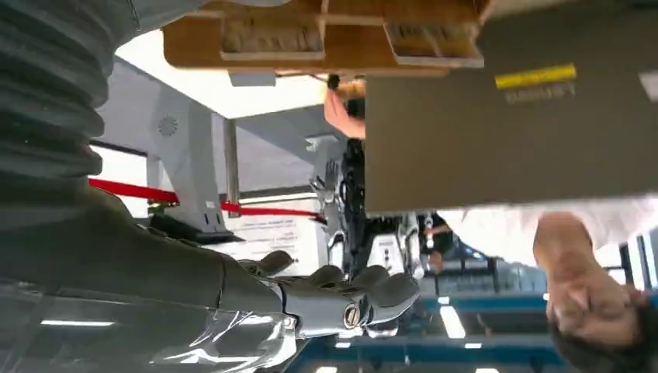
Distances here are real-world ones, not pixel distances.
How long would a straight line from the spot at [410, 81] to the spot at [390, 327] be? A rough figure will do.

around 2.1 meters

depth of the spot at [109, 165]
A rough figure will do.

around 3.3 meters

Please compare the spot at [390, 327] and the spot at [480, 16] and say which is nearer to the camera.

the spot at [480, 16]

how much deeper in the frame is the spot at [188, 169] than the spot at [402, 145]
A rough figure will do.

around 1.1 meters

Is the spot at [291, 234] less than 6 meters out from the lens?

no

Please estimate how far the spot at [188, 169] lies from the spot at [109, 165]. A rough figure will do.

around 2.4 meters

